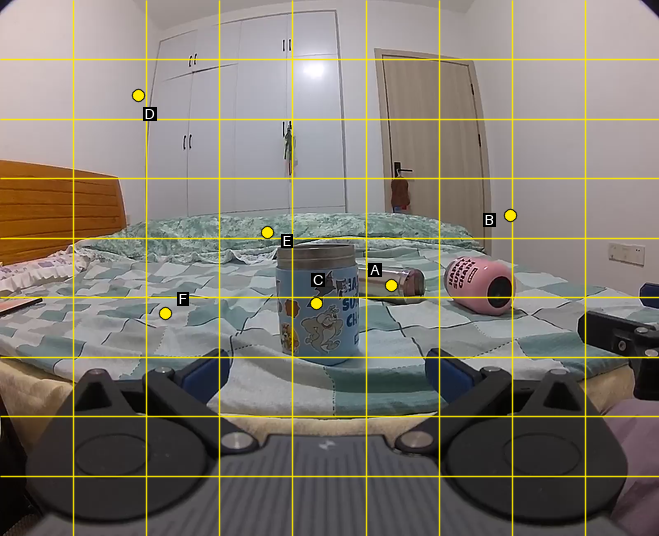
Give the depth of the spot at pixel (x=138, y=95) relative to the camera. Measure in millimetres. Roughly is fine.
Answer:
Roughly 1985 millimetres from the viewpoint.
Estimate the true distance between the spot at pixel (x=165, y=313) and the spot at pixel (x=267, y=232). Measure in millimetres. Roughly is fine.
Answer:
Estimated: 800 millimetres.
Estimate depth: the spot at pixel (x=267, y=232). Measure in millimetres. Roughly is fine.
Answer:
That's 1215 millimetres.
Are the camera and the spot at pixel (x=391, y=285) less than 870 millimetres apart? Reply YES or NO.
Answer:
YES
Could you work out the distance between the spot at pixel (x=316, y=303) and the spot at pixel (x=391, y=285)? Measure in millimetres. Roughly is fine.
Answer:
Looks like 244 millimetres.
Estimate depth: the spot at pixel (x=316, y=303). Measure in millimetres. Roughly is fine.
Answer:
Depth: 275 millimetres.
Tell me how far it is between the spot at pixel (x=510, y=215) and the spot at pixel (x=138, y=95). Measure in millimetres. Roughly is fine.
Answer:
Somewhere around 3280 millimetres.
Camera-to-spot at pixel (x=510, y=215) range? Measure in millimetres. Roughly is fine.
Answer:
Its depth is about 2051 millimetres.
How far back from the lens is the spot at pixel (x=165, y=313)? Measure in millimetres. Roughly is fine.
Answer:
Roughly 450 millimetres from the viewpoint.
